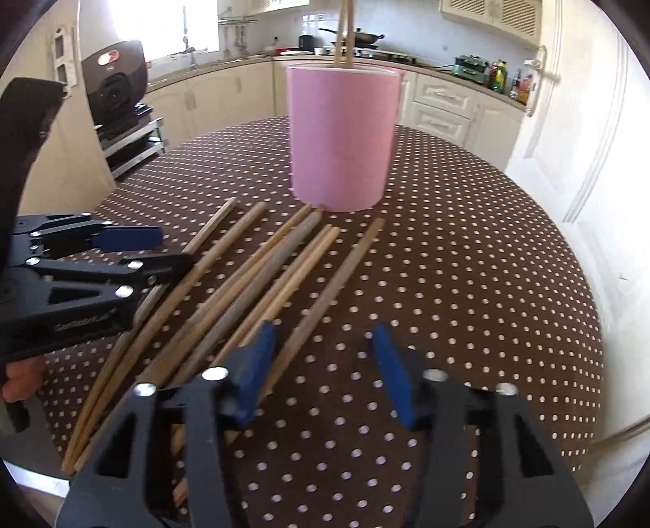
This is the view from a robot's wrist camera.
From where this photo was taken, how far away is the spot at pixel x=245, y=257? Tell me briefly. Close to 15.7 centimetres.
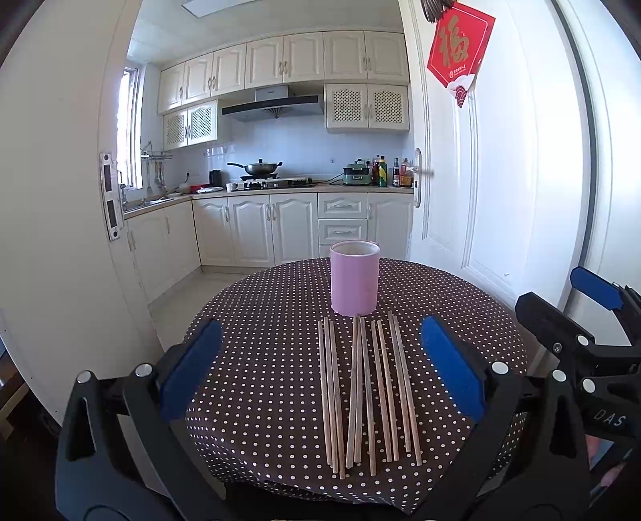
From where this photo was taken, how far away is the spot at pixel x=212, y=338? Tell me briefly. Close to 9.6 centimetres.
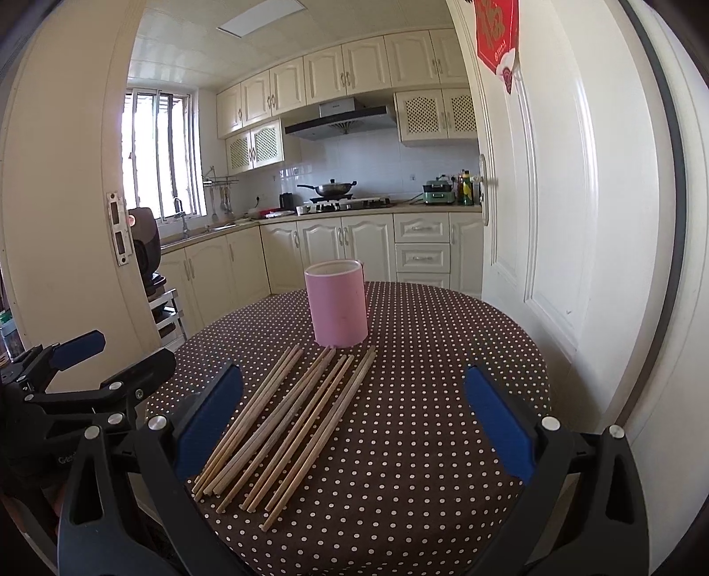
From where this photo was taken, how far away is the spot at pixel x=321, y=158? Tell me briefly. Close to 236.5 centimetres.
